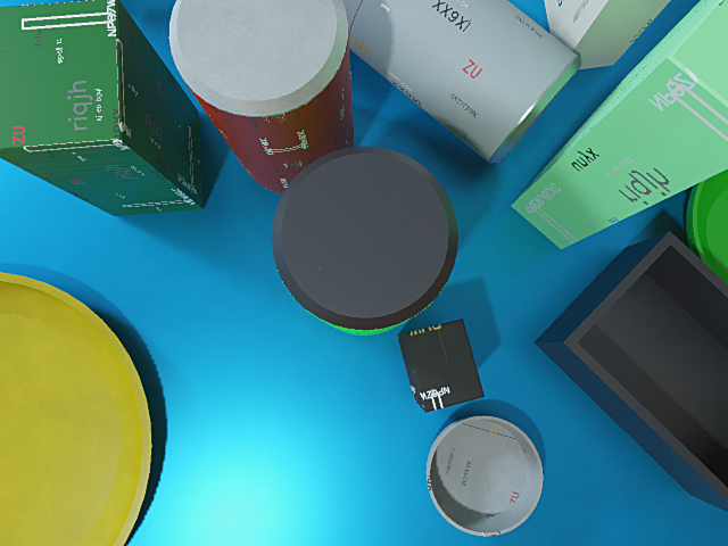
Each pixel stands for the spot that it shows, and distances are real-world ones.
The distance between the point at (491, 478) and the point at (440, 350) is 10 cm.
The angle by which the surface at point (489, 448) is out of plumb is 90°.
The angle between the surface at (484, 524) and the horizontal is 82°.
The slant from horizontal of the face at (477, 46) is 14°.
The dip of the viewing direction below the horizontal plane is 83°.
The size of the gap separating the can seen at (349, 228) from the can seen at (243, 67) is 2 cm.
